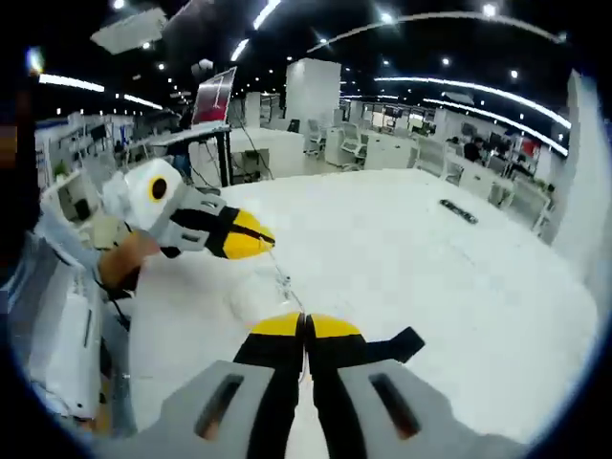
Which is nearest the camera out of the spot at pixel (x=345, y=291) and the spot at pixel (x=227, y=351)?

spot at pixel (x=227, y=351)

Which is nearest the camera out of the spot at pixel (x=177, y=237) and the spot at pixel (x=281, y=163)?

spot at pixel (x=177, y=237)

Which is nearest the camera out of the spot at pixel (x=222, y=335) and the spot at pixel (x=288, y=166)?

spot at pixel (x=222, y=335)

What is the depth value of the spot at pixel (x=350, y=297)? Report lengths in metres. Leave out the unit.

0.360

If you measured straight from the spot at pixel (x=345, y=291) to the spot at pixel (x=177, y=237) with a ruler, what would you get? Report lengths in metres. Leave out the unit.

0.305

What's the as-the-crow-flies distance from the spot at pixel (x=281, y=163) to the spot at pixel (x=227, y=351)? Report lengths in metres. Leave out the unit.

2.168

